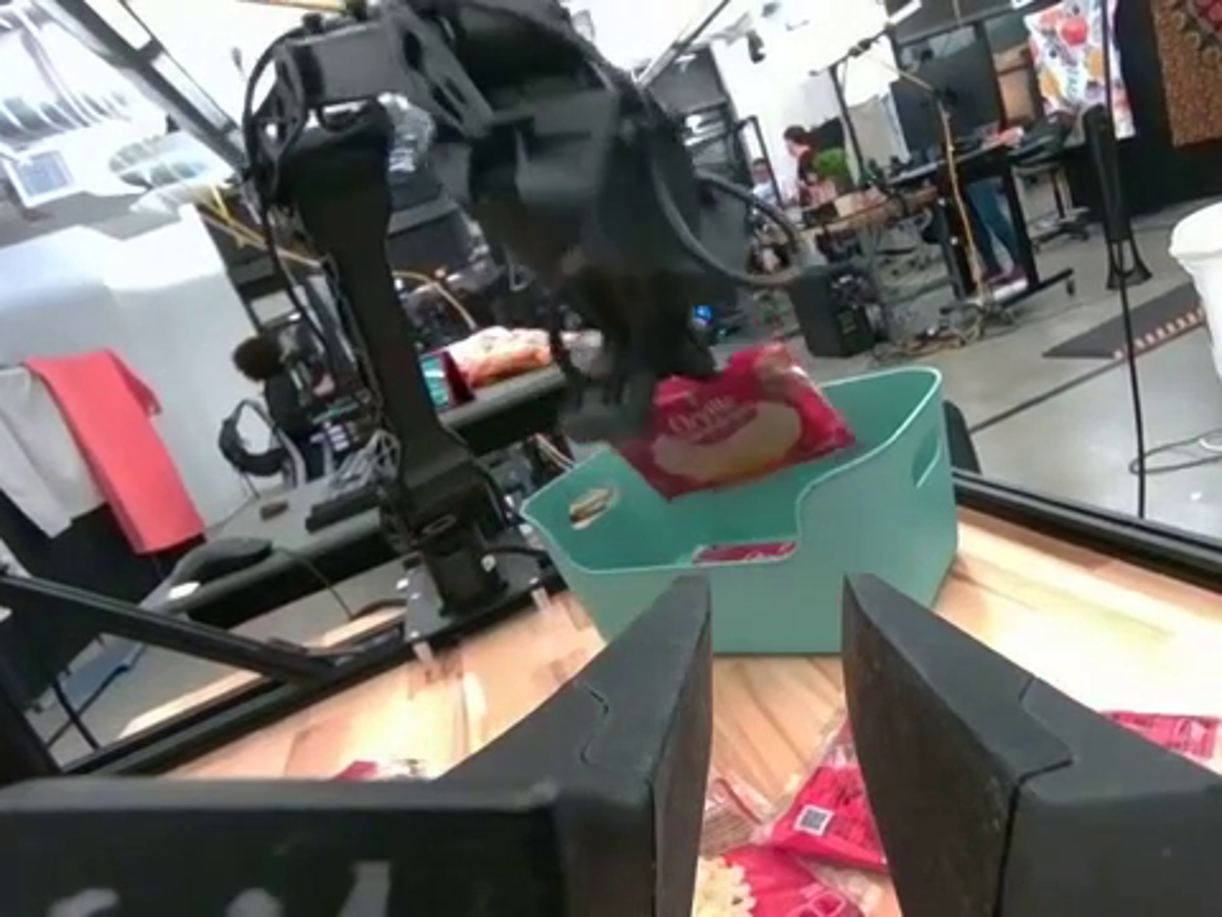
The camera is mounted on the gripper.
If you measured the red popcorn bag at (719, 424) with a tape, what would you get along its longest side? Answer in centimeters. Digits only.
13.6
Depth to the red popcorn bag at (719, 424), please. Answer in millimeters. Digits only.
537
